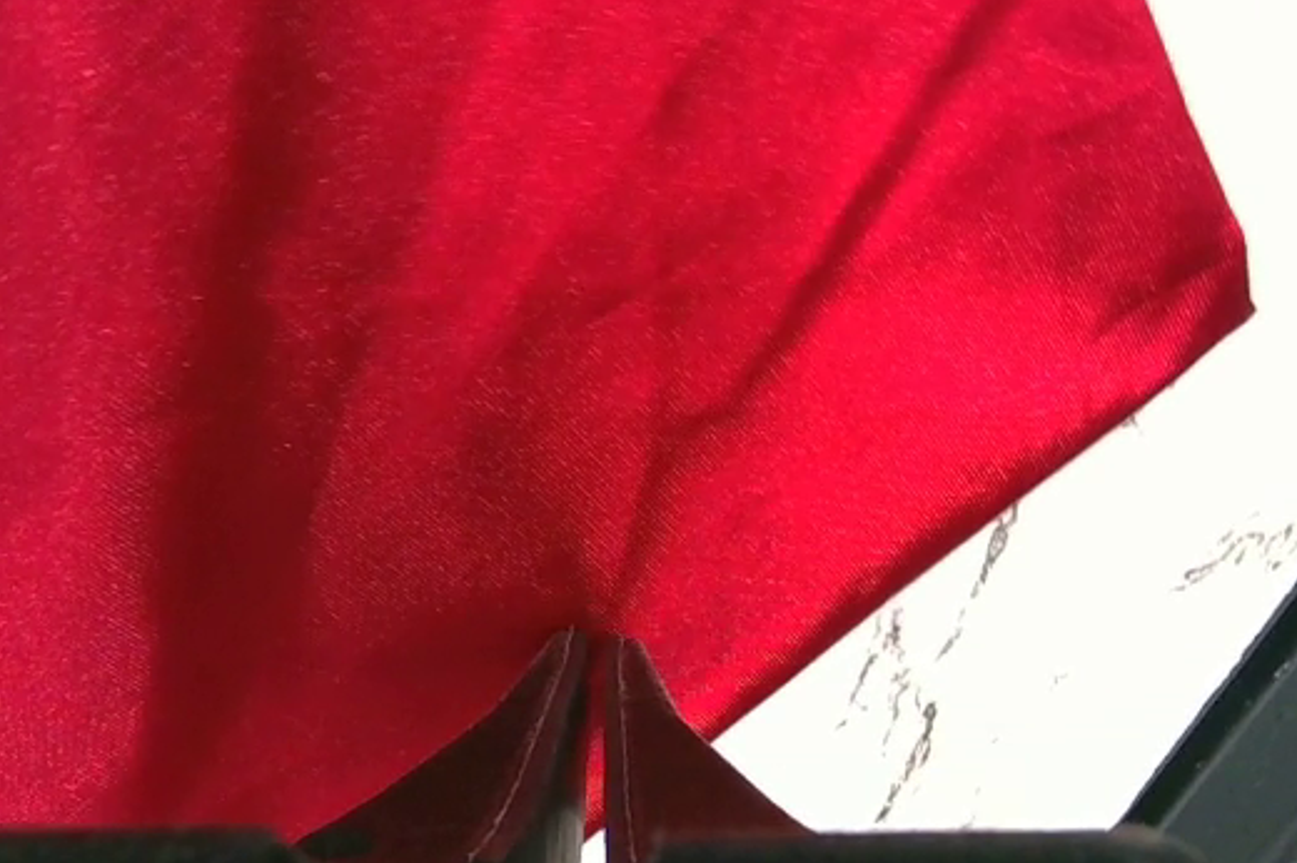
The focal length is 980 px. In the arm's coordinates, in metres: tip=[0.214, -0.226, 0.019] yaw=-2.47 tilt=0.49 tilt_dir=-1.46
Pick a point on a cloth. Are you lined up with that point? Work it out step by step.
Cloth: at (345, 310)
Spot straight below the gripper: (584, 644)
Offset right in the image ≈ -0.029 m
Offset up in the image ≈ 0.055 m
Image right, in the arm's axes = (cos(yaw), sin(yaw)) = (cos(-2.47), sin(-2.47)) = (-0.783, -0.622)
Image up, in the arm's axes = (-sin(yaw), cos(yaw)) = (0.622, -0.783)
Move = offset right × image right + offset up × image up = -0.029 × (-0.783, -0.622) + 0.055 × (0.622, -0.783) = (0.057, -0.025) m
Target = tip + move = (0.214, -0.226) + (0.057, -0.025) = (0.271, -0.251) m
Length of the move = √(0.057² + (-0.025)²) = 0.062 m
Lined up (within 0.02 m)? 0.062 ≥ 0.02, so no
